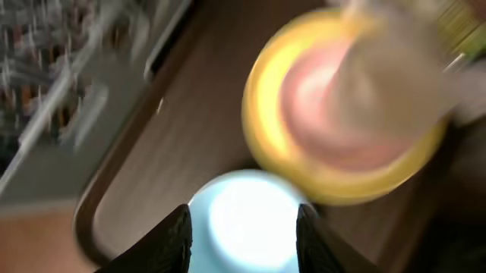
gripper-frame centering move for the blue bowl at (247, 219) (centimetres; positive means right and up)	1, -11
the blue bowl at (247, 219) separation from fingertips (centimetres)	16
